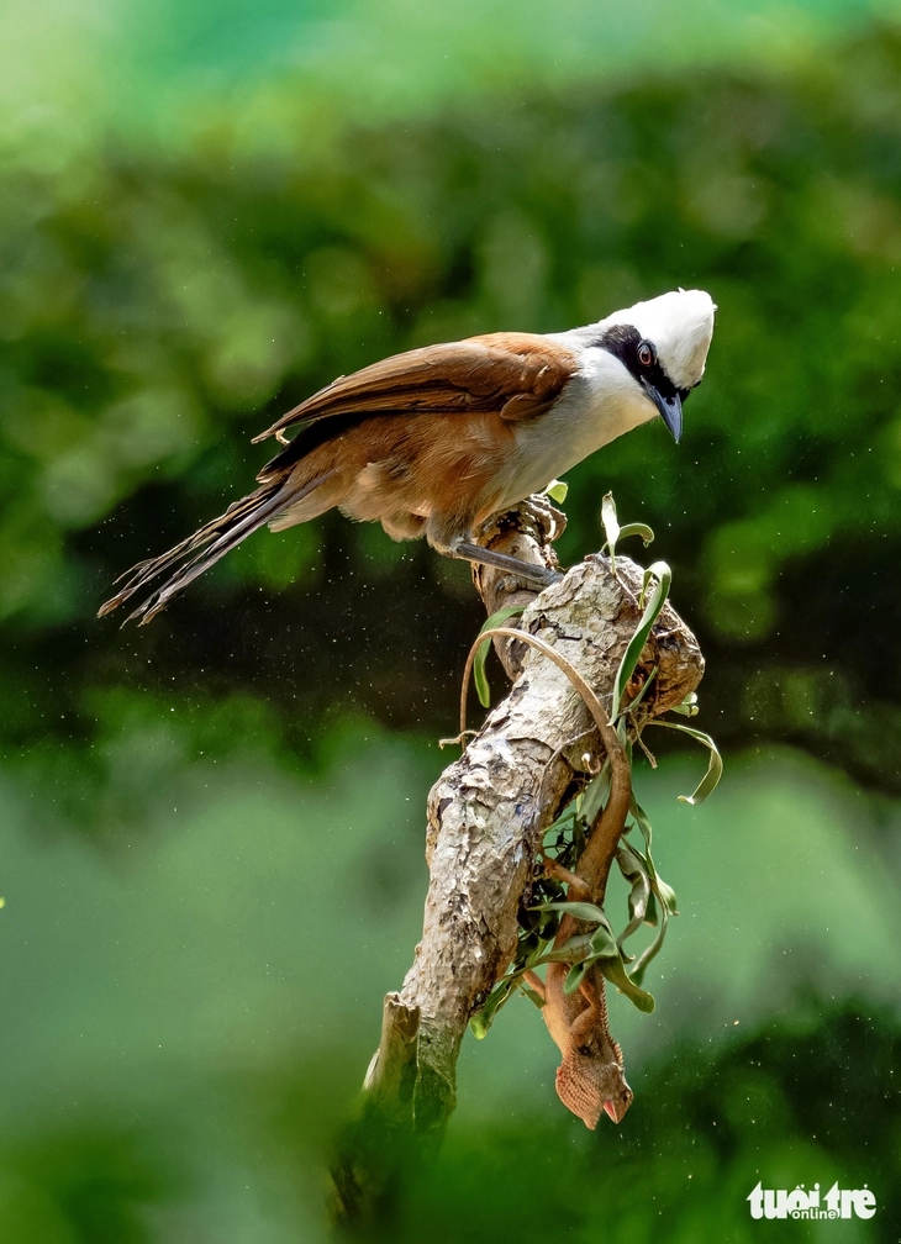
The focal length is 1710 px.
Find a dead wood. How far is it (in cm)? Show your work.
Location: (509, 801)
Edges: (349, 1219), (599, 558)
Apparent span = √((599 − 349)² + (1219 − 558)²) = 707 px
True span ≈ 25.3 cm
Depth = focal length × true span / apparent span = 1710 × 25.3 / 707 = 61.2 cm
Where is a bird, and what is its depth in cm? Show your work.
Location: (457, 433)
Edges: (99, 612), (711, 333)
Apparent span = √((711 − 99)² + (612 − 333)²) = 673 px
True span ≈ 30.0 cm
Depth = focal length × true span / apparent span = 1710 × 30.0 / 673 = 76.2 cm
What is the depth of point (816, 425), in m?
0.910
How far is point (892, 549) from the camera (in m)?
0.911
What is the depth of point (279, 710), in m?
0.921
